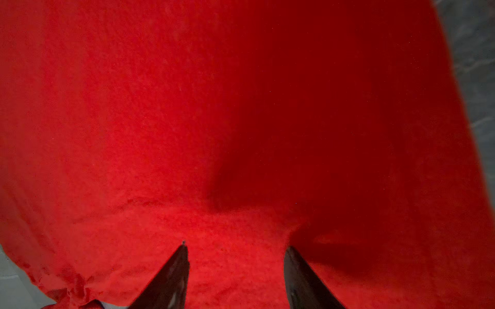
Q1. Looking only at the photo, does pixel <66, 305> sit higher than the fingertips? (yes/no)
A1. No.

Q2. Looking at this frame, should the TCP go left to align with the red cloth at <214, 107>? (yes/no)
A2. Yes

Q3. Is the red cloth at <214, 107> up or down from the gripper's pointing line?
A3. It's up in the gripper's frame.

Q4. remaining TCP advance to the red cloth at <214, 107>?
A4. Around 0.029m to go.

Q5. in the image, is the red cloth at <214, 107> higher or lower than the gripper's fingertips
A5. In the image, the red cloth at <214, 107> appears higher than the gripper's fingertips.

